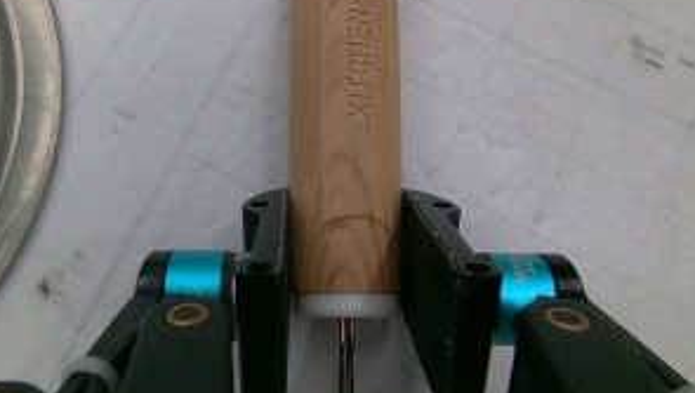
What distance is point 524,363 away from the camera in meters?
0.069

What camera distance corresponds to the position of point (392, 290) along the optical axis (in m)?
0.091

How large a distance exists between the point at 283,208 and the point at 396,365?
0.152ft

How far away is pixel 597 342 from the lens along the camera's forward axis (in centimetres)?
6.6

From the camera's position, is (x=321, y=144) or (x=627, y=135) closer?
(x=321, y=144)

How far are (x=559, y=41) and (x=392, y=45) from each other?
5.2cm

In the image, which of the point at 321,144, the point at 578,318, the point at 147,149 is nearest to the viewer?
the point at 578,318

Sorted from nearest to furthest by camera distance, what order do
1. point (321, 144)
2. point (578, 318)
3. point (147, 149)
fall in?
point (578, 318) → point (321, 144) → point (147, 149)

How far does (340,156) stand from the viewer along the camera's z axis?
0.298 ft

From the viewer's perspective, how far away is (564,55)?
12.7 cm

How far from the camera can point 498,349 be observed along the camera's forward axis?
100 mm

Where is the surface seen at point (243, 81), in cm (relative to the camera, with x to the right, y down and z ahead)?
(-2.4, -2.7, 11.7)

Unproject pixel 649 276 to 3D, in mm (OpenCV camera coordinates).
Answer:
(66, 18, 120)

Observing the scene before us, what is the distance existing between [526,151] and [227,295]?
0.259ft

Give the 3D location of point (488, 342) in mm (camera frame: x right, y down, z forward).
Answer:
(20, 21, 74)

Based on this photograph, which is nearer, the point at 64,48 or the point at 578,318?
the point at 578,318

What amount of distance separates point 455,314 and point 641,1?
0.338ft

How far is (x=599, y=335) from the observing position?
0.067m

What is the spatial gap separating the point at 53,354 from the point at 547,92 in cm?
12.6

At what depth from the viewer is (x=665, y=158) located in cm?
12.5

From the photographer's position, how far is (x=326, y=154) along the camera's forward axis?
9.1 cm

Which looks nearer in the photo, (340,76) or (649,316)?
(340,76)

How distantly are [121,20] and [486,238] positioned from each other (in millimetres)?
98
